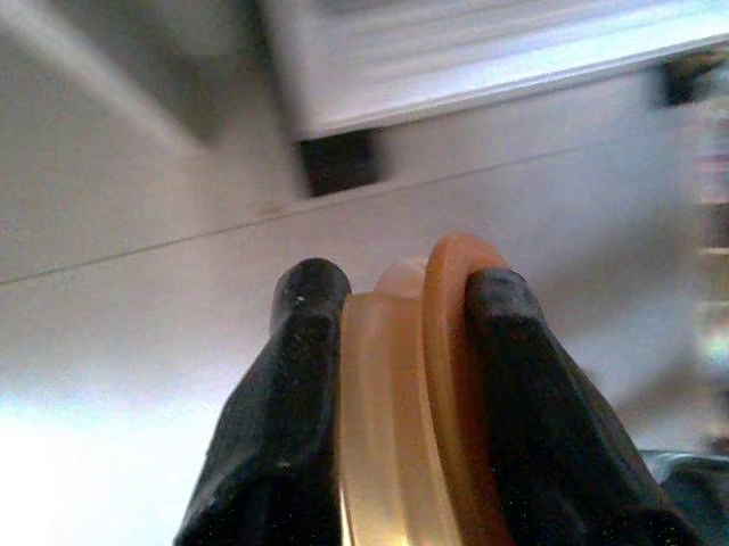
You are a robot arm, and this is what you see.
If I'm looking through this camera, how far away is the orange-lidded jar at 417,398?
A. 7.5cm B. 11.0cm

A.

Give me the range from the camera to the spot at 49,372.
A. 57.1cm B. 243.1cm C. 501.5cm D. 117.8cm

A.

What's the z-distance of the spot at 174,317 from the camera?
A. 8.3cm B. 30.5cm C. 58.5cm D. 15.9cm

C.

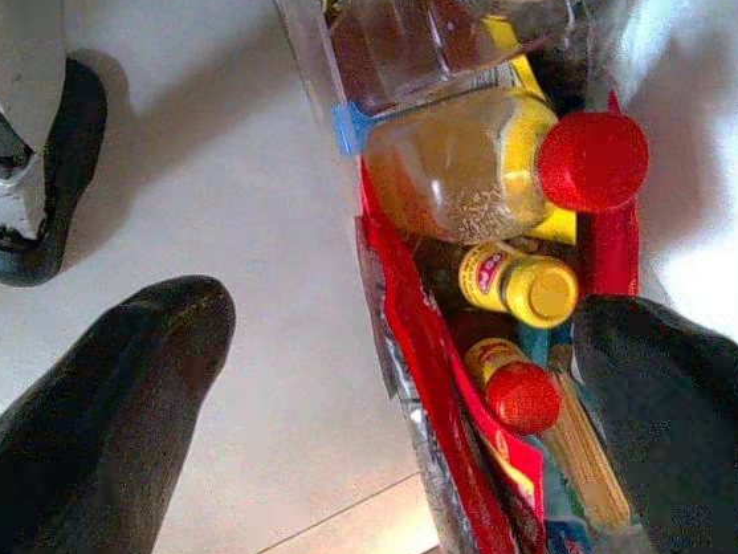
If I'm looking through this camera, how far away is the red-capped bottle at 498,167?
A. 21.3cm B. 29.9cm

A.

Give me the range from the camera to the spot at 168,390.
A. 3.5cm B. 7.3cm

B.

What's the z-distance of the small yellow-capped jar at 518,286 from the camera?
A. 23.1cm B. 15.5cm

A.

